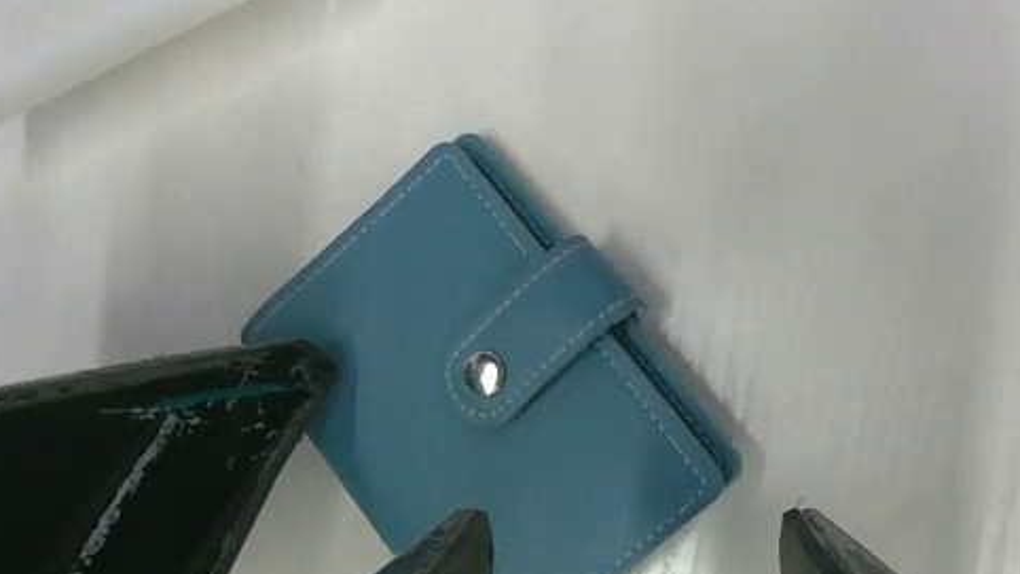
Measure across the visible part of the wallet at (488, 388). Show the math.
Real size ≈ 10.4 cm
Opposite edges: (361, 218), (624, 571)
Apparent size = √((624 - 361)² + (571 - 218)²) = 440 px
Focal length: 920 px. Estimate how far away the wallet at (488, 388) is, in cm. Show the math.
Depth = focal length × real size / apparent size = 920 × 10.4 / 440 = 21.7 cm
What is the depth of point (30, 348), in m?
0.26
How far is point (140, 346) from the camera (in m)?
0.25
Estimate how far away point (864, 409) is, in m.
0.19
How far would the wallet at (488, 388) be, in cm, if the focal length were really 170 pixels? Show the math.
Depth = focal length × real size / apparent size = 170 × 10.4 / 440 = 4.0 cm
